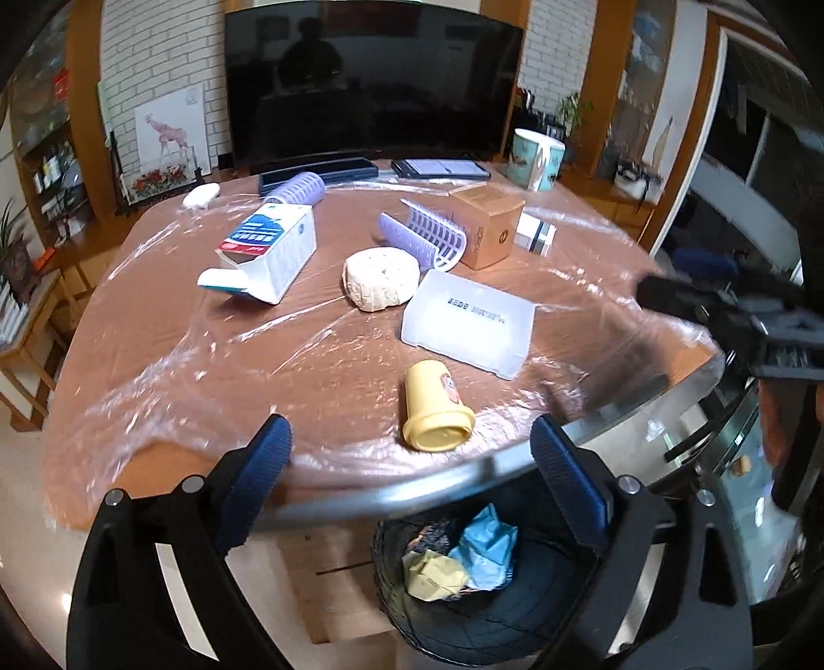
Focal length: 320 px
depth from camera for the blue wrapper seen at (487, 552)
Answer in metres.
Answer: It's roughly 0.337 m from the lens.
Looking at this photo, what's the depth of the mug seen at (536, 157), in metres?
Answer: I'd estimate 0.387 m.
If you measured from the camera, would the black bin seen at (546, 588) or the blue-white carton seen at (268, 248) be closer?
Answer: The blue-white carton is the nearer one.
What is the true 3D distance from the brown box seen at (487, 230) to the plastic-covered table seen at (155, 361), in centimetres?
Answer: Straight line: 27.3 cm.
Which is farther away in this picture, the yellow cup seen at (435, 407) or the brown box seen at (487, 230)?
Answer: The brown box is the more distant one.
